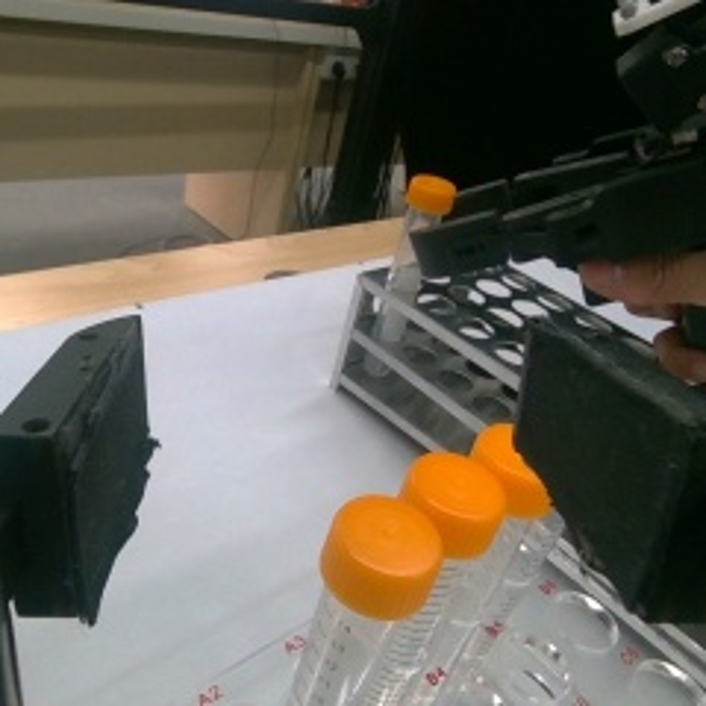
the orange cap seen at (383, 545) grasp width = 1.9 cm
